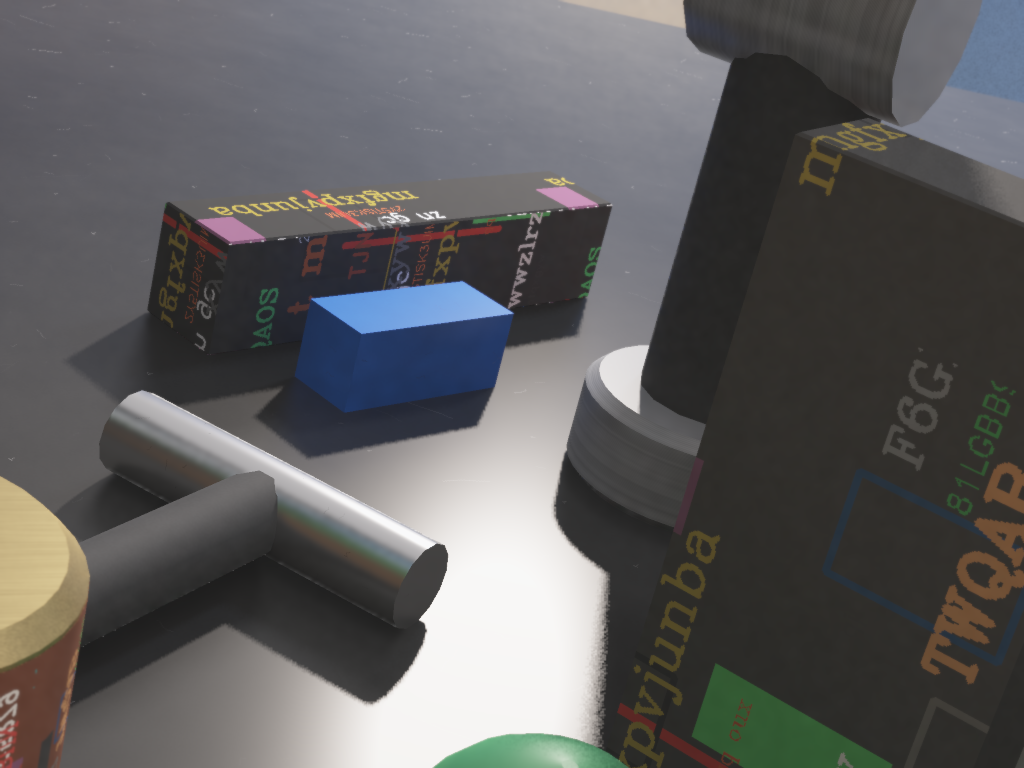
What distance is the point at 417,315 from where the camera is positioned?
26.43 inches

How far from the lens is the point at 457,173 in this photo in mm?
933

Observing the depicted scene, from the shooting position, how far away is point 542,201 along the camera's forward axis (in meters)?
0.779

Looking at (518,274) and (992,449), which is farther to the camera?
(518,274)

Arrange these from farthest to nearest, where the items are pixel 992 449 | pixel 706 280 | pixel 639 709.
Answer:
pixel 706 280 → pixel 639 709 → pixel 992 449

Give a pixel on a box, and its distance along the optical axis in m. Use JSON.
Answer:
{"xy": [365, 245], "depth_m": 0.704}

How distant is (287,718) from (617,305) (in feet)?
1.207

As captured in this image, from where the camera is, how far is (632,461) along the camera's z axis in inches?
24.67

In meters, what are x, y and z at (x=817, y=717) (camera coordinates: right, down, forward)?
(0.072, 0.078, 0.444)

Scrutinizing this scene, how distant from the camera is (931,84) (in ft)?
1.963

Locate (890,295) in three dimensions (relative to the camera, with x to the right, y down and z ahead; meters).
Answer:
(0.083, -0.019, 0.412)

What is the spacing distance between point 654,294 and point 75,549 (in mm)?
536

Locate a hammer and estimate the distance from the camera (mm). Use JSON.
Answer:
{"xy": [240, 525], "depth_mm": 527}

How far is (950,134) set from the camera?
1.264 metres

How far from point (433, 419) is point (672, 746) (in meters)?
0.223

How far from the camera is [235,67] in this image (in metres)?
1.010

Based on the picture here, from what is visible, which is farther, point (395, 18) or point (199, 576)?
point (395, 18)

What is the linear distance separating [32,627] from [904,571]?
0.204 metres

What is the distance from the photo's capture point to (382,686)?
50.9 centimetres
